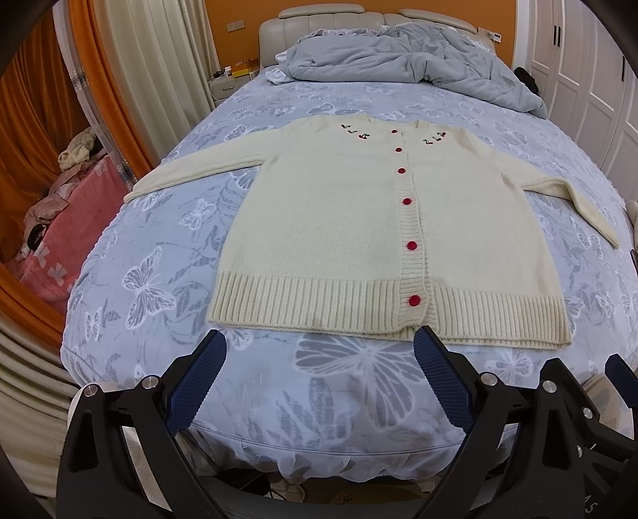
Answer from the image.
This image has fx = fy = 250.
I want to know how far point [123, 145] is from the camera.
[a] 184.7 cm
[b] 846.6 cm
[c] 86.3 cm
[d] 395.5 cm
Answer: c
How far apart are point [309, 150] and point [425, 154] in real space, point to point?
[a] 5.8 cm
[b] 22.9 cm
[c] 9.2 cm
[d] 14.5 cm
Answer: b
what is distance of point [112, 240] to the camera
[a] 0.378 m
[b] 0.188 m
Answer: a
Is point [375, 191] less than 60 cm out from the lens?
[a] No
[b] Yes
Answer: b
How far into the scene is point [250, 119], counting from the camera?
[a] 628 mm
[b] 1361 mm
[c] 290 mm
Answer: a
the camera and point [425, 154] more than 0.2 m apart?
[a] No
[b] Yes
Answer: b
